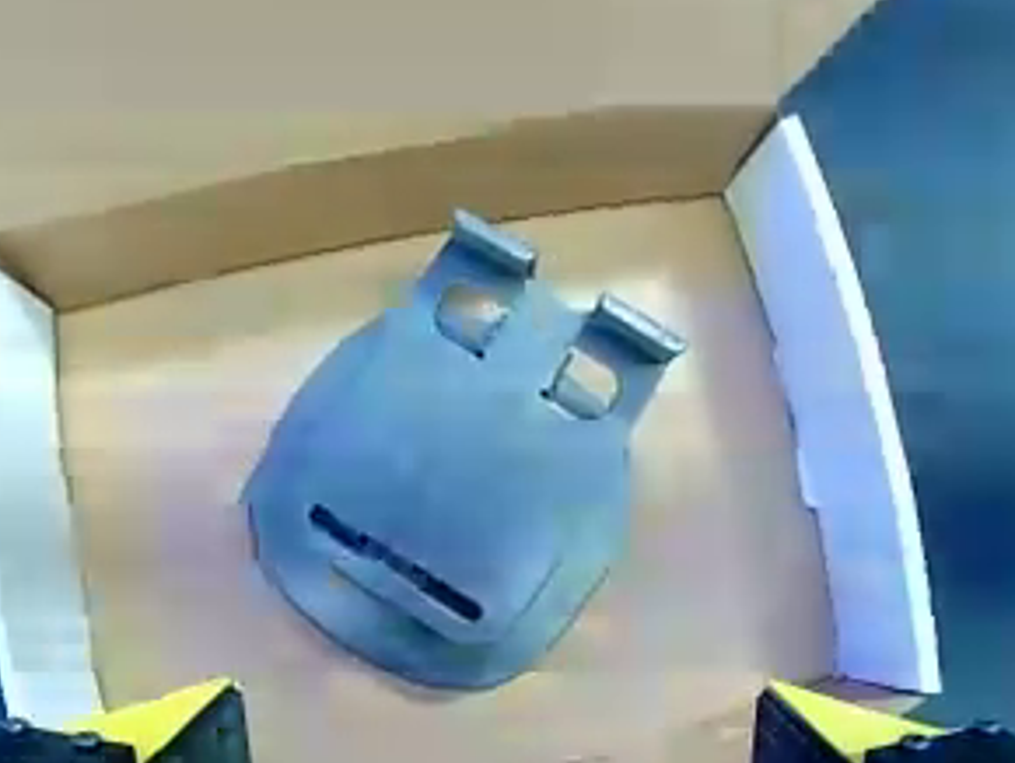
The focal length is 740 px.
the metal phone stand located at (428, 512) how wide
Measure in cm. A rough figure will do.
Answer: 8 cm
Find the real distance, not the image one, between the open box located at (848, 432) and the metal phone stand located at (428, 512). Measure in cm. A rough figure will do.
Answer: 9 cm
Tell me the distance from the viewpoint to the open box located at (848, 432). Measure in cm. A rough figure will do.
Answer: 15 cm
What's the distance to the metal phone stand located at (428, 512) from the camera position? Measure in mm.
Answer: 153 mm
